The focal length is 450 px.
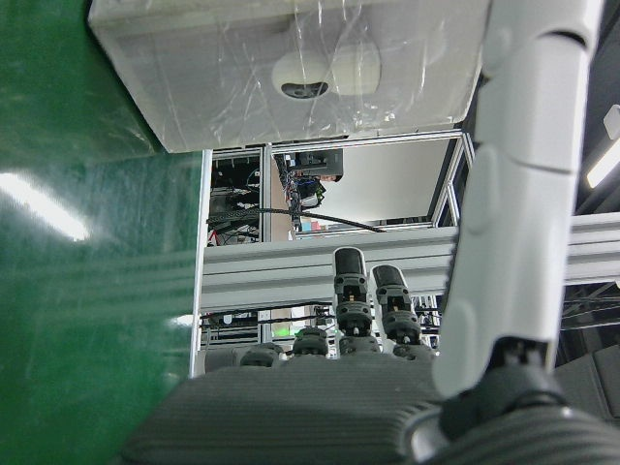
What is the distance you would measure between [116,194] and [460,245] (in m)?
0.164

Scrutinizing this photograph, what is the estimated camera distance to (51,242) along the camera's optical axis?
0.147m

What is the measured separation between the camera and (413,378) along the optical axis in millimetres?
87

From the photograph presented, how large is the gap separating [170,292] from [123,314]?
0.056m

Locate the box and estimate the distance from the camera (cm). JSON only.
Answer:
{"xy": [292, 68], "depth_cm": 20.1}

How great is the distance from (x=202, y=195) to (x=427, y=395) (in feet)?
0.877

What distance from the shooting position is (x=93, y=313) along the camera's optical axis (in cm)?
16.8

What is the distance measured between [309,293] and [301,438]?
1.196ft

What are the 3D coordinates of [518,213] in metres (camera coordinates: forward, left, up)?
(0.067, -0.031, 0.003)

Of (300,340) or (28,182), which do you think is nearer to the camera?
(28,182)

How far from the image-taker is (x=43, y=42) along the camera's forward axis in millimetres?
151

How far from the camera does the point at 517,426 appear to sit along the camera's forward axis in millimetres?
61

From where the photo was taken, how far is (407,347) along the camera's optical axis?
0.201 m

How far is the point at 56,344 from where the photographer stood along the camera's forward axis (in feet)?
0.474

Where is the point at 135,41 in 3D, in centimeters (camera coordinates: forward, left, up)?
(18.6, 7.3, 8.1)

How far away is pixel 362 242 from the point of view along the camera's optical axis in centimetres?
44.9

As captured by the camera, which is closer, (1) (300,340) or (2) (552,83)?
(2) (552,83)

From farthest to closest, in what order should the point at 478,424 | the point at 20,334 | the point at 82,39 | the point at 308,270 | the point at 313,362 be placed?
the point at 308,270, the point at 82,39, the point at 20,334, the point at 313,362, the point at 478,424
